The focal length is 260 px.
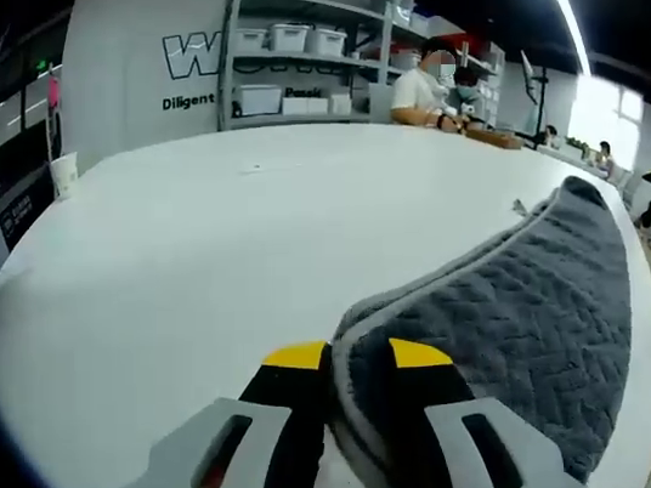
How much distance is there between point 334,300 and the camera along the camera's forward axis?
0.16m

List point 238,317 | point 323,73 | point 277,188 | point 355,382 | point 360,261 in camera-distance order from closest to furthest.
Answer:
point 355,382, point 238,317, point 360,261, point 277,188, point 323,73

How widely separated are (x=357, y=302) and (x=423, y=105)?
5.069 feet

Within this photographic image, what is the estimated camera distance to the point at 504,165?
0.59 m

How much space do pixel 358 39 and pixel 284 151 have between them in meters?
2.93

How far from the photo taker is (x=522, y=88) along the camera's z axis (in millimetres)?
3465

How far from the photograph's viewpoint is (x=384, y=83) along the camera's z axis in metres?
2.13

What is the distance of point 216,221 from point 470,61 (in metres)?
4.22

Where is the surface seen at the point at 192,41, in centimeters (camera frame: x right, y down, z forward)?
(-133.7, -184.4, 161.5)

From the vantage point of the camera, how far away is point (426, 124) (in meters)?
1.25

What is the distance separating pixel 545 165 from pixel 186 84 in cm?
277.5

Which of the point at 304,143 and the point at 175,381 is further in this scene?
the point at 304,143

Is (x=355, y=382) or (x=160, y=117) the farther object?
(x=160, y=117)

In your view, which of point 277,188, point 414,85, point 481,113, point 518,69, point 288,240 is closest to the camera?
point 288,240

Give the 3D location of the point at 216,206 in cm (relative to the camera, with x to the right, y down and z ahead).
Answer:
(-12.8, -4.1, 28.2)

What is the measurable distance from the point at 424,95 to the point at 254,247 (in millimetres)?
1525

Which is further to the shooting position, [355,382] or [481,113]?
[481,113]

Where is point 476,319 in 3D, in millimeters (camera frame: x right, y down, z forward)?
(85, 45, 125)

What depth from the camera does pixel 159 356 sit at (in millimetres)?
116

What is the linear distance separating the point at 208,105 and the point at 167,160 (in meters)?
2.07

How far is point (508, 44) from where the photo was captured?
2922 mm

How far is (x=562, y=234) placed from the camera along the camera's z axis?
210 millimetres

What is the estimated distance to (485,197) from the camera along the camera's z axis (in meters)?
0.34
